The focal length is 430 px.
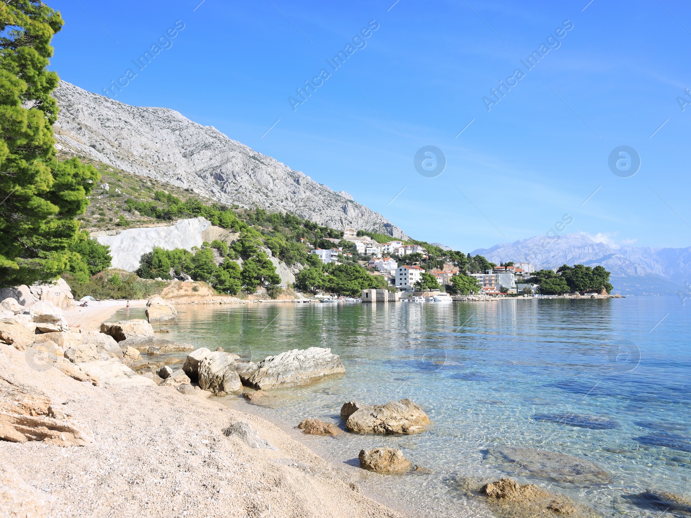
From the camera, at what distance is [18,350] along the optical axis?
34.2 feet

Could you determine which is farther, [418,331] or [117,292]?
[117,292]

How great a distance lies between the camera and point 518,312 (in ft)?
200

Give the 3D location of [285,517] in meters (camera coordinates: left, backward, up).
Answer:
(0.68, -4.83, -2.93)

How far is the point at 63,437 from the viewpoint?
570 cm

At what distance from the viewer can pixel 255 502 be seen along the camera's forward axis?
4.98 meters

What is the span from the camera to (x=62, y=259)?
21.9 m

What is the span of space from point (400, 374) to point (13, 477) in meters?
13.1

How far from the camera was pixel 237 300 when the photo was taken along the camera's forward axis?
79.2 metres

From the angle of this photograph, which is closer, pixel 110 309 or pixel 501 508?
pixel 501 508

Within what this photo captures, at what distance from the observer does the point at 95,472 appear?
199 inches

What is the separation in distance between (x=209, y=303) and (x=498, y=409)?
69.1m

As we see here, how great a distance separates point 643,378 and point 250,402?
13.9m

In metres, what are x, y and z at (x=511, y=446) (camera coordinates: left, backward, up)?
(-3.41, -8.89, -3.87)

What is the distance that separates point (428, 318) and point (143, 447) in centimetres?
4363

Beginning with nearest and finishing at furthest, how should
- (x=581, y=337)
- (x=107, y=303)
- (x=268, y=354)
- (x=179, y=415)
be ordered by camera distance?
(x=179, y=415) → (x=268, y=354) → (x=581, y=337) → (x=107, y=303)

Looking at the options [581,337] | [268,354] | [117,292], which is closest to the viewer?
[268,354]

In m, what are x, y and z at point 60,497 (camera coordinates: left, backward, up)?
(2.91, -4.28, -2.44)

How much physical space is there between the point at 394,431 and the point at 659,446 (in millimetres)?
5424

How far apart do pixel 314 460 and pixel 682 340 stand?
2831 centimetres

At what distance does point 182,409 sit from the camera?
9.62 meters

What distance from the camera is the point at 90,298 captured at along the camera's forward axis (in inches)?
2141

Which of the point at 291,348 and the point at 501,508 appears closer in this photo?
the point at 501,508
